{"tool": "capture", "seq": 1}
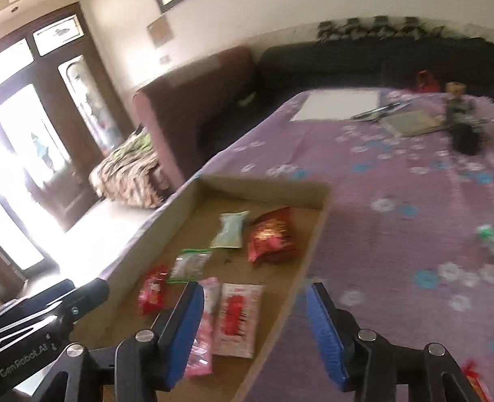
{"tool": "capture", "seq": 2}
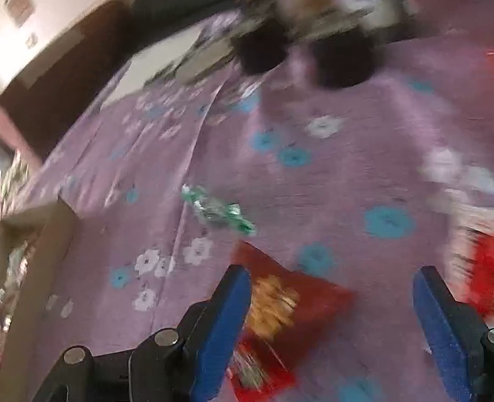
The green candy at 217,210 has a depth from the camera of 23.4 cm.
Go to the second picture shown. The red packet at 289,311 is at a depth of 15.9 cm.
